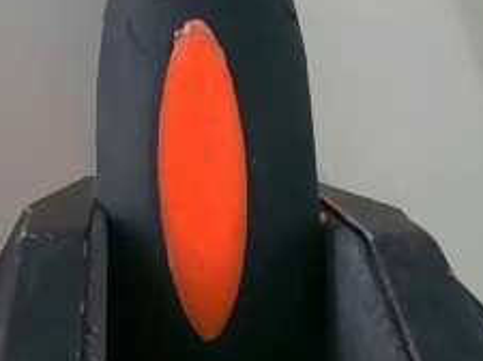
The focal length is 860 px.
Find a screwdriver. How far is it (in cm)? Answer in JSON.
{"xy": [205, 99], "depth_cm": 8.0}
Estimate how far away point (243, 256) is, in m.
0.078
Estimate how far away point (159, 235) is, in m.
0.079
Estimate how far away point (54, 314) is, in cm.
6.7
